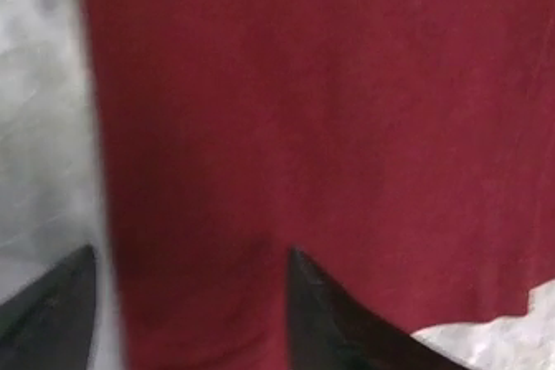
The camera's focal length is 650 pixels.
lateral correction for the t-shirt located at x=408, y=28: right
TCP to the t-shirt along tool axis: 37 mm
